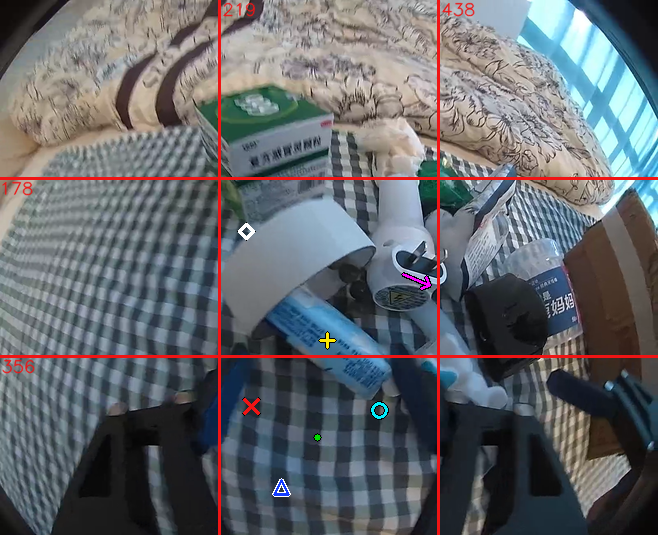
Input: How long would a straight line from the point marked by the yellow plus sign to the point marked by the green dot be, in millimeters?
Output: around 69mm
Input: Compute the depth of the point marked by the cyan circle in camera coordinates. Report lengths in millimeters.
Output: around 137mm
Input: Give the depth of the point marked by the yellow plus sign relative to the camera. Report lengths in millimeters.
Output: around 104mm
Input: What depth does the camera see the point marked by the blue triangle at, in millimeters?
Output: around 102mm
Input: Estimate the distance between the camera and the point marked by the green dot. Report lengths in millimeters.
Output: around 126mm
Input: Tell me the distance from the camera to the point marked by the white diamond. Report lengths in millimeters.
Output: around 186mm
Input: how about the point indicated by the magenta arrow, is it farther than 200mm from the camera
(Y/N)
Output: N
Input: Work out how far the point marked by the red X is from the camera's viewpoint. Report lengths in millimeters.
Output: around 133mm
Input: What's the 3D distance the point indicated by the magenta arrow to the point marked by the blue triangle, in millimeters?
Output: around 136mm
